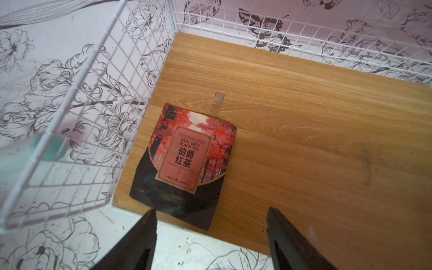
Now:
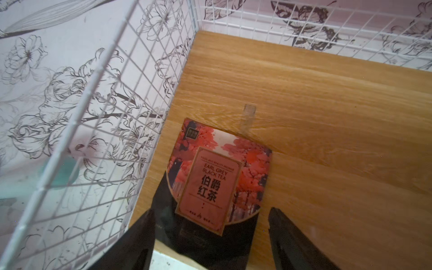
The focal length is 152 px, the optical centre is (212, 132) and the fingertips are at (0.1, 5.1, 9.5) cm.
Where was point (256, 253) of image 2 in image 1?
[221, 207]
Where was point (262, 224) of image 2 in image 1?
[228, 185]
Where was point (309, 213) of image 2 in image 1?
[264, 174]
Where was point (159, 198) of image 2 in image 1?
[142, 168]
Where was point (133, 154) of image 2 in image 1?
[117, 135]
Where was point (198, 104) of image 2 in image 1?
[177, 92]
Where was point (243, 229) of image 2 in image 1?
[212, 188]
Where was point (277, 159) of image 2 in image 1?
[240, 134]
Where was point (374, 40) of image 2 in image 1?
[315, 45]
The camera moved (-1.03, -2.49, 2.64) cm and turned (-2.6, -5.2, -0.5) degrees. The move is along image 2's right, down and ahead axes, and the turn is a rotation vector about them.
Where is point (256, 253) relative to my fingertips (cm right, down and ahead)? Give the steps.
Same point in image 1: (221, 207)
Lens distortion: small
Corrected for the turn = (221, 207) rotated by (2.6, 5.2, 0.5) degrees = (234, 199)
Parallax in y = 199 - 253 = -54 px
Pixels from centre = 199 - 132 = 67 px
Depth = (focal length · move down - pixels from centre · move ahead) / parallax = (152 · (-2.49) - 67 · 2.64) / (-54) = (-378.48 - 176.88) / (-54) = -555.36 / (-54) = 10.3 cm
Right of the camera ≈ 3.0 cm
Down from the camera ≈ 7.6 cm
From the fingertips = (right, down, depth) - fingertips = (3.0, 7.6, 10.3) - (0.1, 5.1, 9.5) = (2.9, 2.5, 0.8) cm
Between the fingers? no
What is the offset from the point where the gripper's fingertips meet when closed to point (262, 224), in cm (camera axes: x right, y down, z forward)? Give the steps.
Same point in image 1: (228, 185)
Lens distortion: small
Corrected for the turn = (228, 185) rotated by (2.6, 5.2, 0.5) degrees = (241, 178)
Parallax in y = 178 - 224 = -46 px
Pixels from centre = 178 - 132 = 46 px
Depth = (focal length · move down - pixels from centre · move ahead) / parallax = (152 · (-2.49) - 46 · 2.64) / (-46) = (-378.48 - 121.44) / (-46) = -499.92 / (-46) = 10.9 cm
Right of the camera ≈ 3.6 cm
Down from the camera ≈ 6.2 cm
From the fingertips = (right, down, depth) - fingertips = (3.6, 6.2, 10.9) - (0.1, 5.1, 9.5) = (3.5, 1.1, 1.4) cm
Between the fingers? maybe
